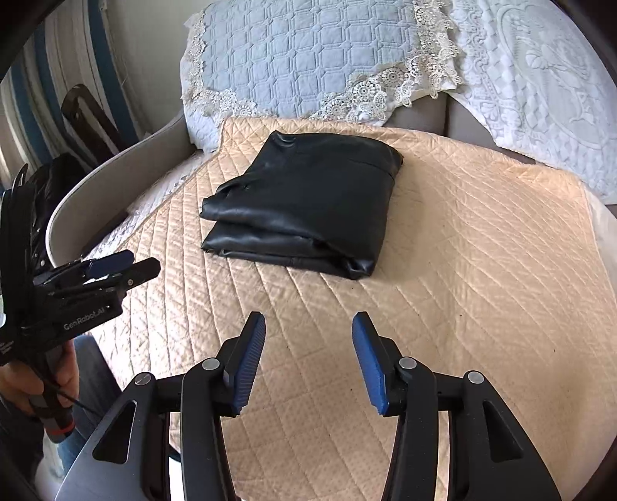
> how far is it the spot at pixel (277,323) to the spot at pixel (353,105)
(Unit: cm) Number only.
43.6
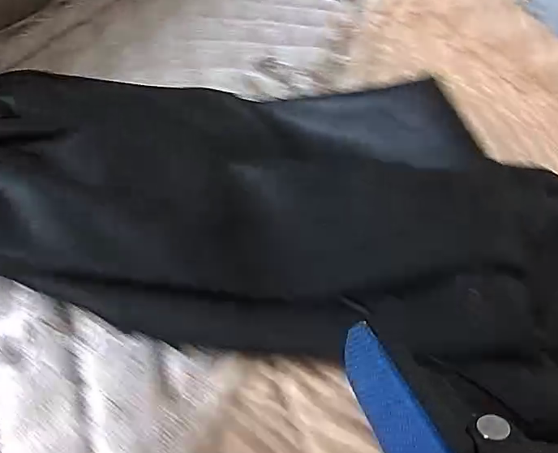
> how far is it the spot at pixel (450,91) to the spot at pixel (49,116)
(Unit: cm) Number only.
26.8
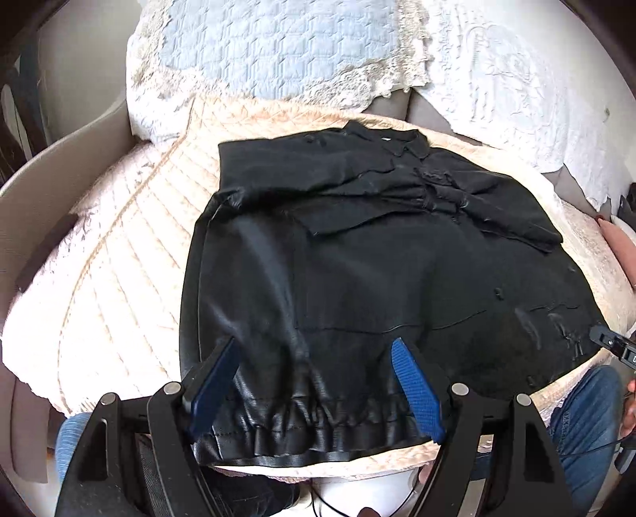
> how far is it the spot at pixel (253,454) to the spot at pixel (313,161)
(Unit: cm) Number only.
34.2
